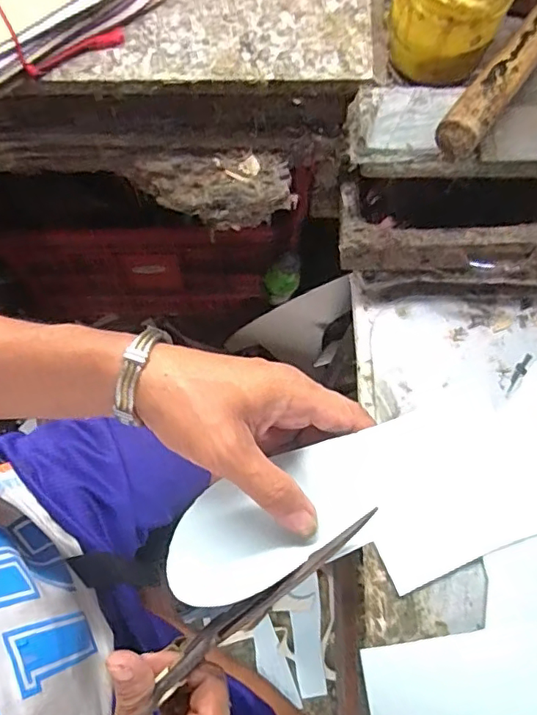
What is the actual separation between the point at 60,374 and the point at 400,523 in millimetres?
401

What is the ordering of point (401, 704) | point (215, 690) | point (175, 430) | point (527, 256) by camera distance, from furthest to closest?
point (527, 256) > point (401, 704) > point (215, 690) > point (175, 430)

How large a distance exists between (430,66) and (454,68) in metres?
0.023

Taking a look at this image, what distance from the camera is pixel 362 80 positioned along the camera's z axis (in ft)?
1.731

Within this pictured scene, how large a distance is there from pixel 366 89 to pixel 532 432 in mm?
386

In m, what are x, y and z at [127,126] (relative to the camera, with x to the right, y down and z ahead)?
(-0.141, -0.223, 0.575)

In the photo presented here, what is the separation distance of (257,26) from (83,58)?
158 mm

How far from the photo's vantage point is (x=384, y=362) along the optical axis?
2.062ft

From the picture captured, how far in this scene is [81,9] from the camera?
513 millimetres

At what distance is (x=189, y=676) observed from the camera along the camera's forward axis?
325 mm

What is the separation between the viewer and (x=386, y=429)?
0.608 meters

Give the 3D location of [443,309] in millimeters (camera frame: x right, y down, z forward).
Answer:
(200, -49, 651)

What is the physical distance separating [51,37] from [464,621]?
2.191ft

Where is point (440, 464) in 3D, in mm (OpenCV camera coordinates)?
(187, 120, 592)

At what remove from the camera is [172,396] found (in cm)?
29.4

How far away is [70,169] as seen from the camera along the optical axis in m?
0.617

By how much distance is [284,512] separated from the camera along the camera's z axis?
0.986ft

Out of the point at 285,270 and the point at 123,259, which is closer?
the point at 285,270

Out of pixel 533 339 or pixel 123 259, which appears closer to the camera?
pixel 533 339

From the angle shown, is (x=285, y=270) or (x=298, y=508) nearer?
(x=298, y=508)

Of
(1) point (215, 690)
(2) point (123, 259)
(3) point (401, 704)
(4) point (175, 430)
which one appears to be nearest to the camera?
(4) point (175, 430)

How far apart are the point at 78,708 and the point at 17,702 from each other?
7.4cm

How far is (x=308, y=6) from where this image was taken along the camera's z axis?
0.543 m
